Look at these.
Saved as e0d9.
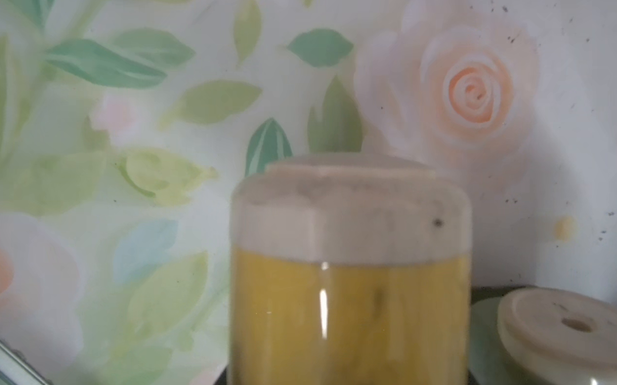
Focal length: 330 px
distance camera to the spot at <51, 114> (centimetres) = 15.6
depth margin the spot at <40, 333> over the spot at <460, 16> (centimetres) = 3.1
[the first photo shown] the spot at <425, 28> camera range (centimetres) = 14.5
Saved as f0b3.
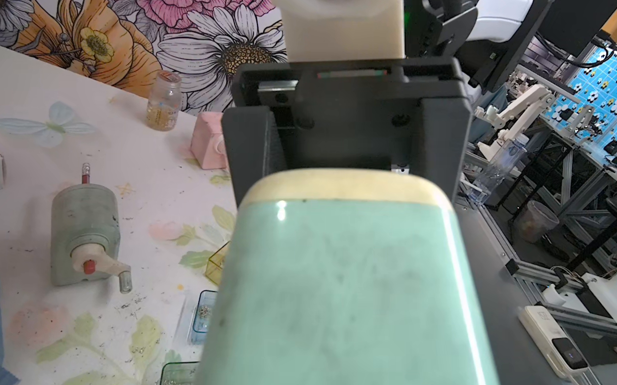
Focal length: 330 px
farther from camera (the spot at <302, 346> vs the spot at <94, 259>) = spot at <94, 259>
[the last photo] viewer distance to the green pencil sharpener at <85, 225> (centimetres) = 35.7
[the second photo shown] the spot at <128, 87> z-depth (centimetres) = 75.4
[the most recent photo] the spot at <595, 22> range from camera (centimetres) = 68.3
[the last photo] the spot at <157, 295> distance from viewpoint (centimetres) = 42.5
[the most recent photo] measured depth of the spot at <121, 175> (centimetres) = 53.6
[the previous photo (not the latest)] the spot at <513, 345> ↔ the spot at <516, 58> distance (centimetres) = 12.2
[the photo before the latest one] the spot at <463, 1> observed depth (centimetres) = 14.3
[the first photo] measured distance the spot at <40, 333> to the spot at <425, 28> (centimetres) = 22.5
